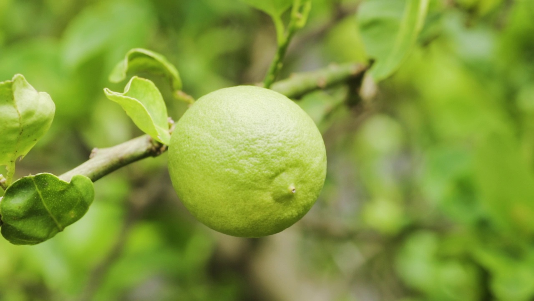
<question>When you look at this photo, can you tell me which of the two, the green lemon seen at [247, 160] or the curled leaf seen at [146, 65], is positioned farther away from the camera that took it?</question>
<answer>curled leaf</answer>
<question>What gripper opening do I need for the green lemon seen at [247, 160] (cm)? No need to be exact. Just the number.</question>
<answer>5</answer>
